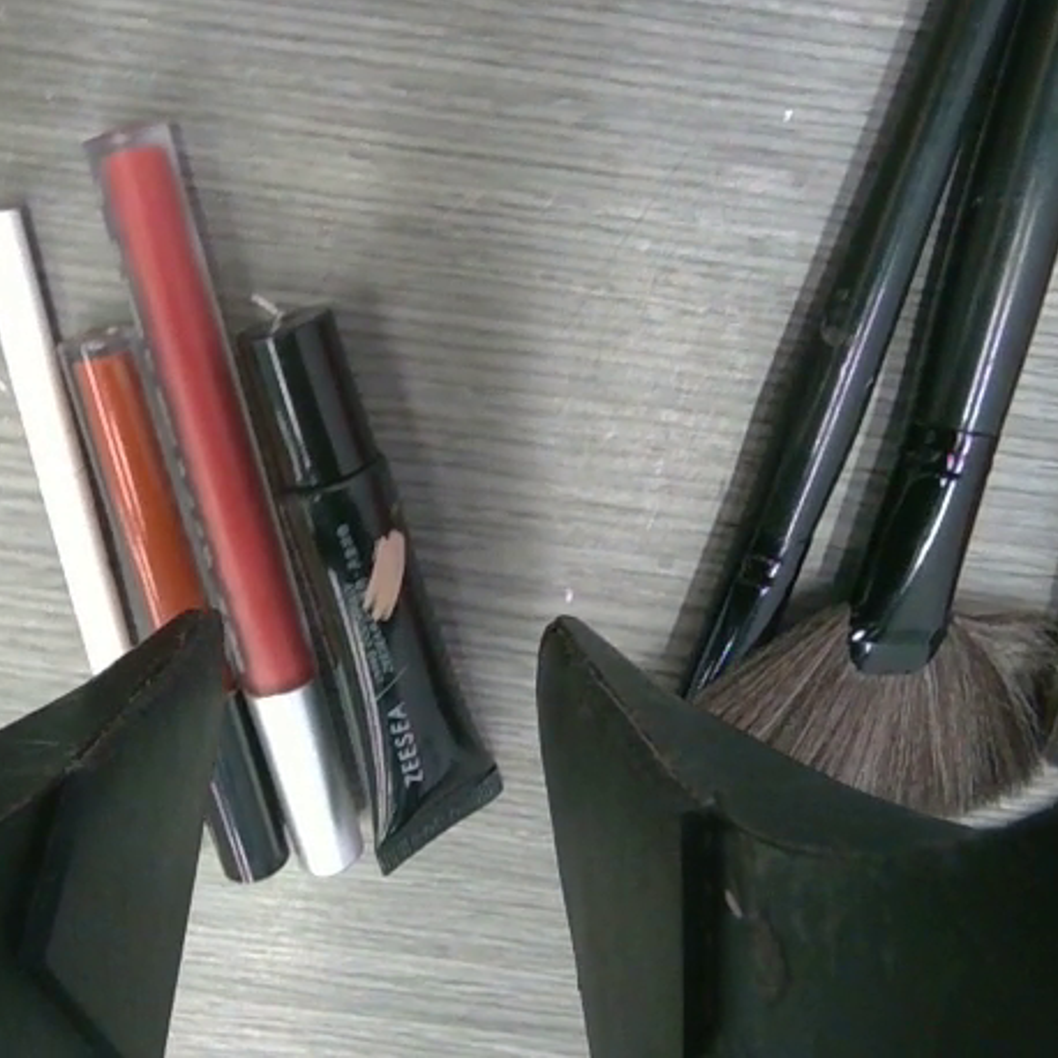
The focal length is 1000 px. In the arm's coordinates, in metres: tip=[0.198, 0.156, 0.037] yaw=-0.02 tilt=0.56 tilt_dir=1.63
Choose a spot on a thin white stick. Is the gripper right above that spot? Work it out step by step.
Thin white stick: at (1, 239)
Spot straight below the gripper: (379, 606)
Gap right in the image ~ -0.059 m
Gap up in the image ~ 0.057 m
Image right, in the arm's axes = (cos(yaw), sin(yaw)) = (cos(-0.02), sin(-0.02)) = (1.000, -0.020)
Image up, in the arm's axes = (-sin(yaw), cos(yaw)) = (0.020, 1.000)
Move = gap right * image right + gap up * image up = -0.059 * (1.000, -0.020) + 0.057 * (0.020, 1.000) = (-0.058, 0.058) m
Goal = tip + move = (0.198, 0.156) + (-0.058, 0.058) = (0.140, 0.214) m
Distance to move = sqrt((-0.058)**2 + 0.058**2) = 0.082 m
Lined up (within 0.02 m)? 0.082 >= 0.02, so no
